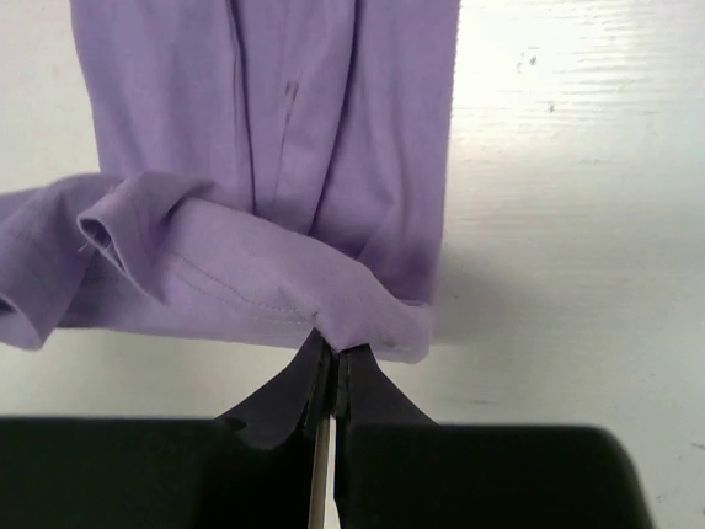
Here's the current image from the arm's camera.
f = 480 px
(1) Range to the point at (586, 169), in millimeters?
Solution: Roughly 226 millimeters.
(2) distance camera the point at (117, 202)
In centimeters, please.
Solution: Roughly 15.5 centimeters.
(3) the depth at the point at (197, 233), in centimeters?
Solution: Roughly 16.1 centimeters.
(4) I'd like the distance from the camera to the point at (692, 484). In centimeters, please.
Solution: Roughly 24.5 centimeters.
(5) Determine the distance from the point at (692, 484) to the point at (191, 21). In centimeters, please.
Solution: Roughly 36.3 centimeters.
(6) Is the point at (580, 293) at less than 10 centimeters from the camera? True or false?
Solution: False.
